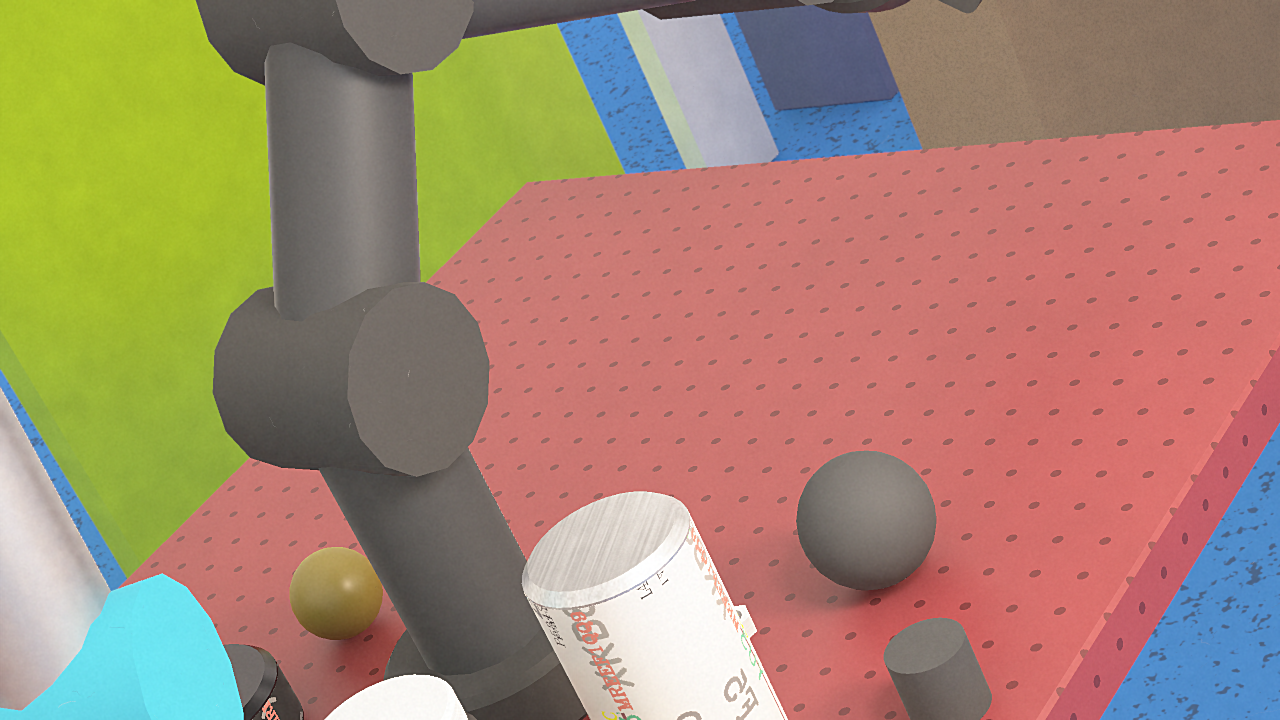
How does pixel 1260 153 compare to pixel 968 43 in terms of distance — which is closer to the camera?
pixel 1260 153

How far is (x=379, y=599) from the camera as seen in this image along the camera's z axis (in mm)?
1202

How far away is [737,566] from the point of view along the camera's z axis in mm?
1130

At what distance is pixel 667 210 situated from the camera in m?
1.48

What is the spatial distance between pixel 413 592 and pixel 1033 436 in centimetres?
27.5

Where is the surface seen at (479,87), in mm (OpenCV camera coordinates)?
(-179, -305, 2930)

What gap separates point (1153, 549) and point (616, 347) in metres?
0.40

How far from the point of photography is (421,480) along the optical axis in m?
1.03

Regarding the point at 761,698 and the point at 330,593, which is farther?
the point at 330,593

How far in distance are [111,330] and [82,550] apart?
166.3cm

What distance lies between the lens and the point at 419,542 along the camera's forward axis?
1.04m

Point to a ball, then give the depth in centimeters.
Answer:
[335, 593], 118.6 centimeters

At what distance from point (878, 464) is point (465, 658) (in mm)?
186

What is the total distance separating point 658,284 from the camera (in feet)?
4.59

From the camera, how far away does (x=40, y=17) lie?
97.28 inches

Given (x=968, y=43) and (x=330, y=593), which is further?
(x=968, y=43)

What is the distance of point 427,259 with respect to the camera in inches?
112.66

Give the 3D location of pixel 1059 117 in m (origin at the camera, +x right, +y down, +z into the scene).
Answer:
(0.378, -0.219, 2.363)
